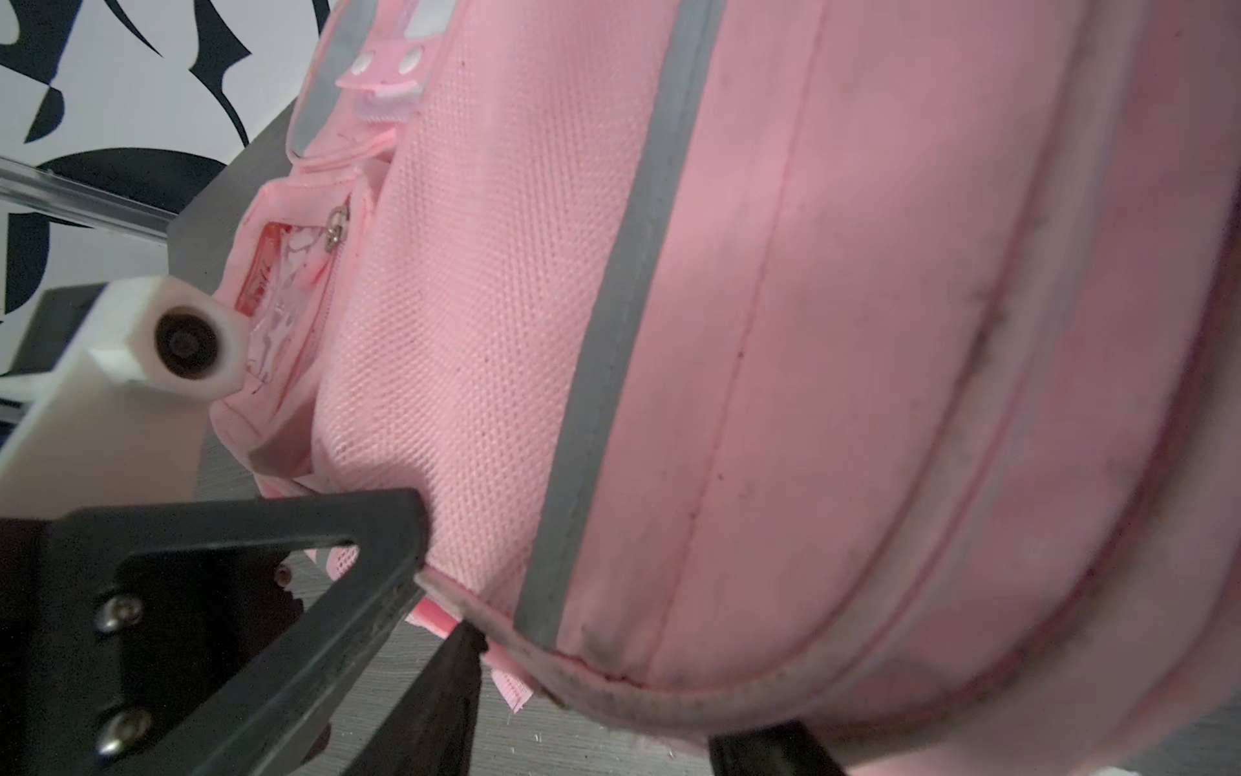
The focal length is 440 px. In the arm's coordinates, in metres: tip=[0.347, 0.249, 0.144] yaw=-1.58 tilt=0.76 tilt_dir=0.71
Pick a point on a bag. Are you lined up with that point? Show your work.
Bag: pixel (760, 297)
Spot straight below the gripper: (592, 638)
Error right in the image ≈ 0.039 m
Error up in the image ≈ 0.061 m
Image right, in the arm's axes = (cos(yaw), sin(yaw)) = (cos(-1.58), sin(-1.58)) = (-0.009, -1.000)
Image up, in the arm's axes = (-sin(yaw), cos(yaw)) = (1.000, -0.009)
Move = error right × image right + error up × image up = 0.039 × (-0.009, -1.000) + 0.061 × (1.000, -0.009) = (0.061, -0.040) m
Goal = tip + move = (0.347, 0.249) + (0.061, -0.040) = (0.408, 0.209) m
Length of the move = √(0.061² + (-0.040)²) = 0.073 m
Lined up (within 0.02 m)? 0.073 ≥ 0.02, so no
